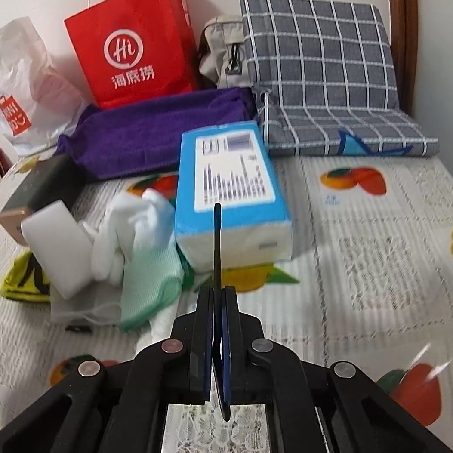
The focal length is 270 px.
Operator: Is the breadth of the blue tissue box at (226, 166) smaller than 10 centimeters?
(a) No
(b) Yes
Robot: b
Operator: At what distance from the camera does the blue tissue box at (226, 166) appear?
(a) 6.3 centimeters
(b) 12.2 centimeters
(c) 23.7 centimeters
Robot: c
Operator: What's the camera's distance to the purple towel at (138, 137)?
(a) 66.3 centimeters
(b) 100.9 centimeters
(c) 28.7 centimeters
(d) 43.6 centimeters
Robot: d
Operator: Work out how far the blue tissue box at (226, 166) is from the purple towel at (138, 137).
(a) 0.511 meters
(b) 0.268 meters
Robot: b
